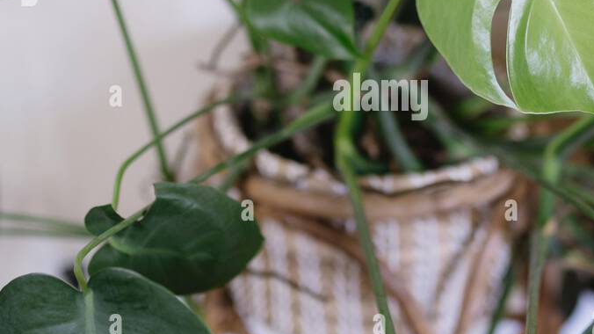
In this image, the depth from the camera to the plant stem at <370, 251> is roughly 101cm.
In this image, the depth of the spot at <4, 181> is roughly 144cm.
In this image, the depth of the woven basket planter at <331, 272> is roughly 125cm.
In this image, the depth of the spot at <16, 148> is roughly 143cm.
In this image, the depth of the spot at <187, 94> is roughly 157cm.
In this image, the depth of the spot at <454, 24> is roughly 81cm.
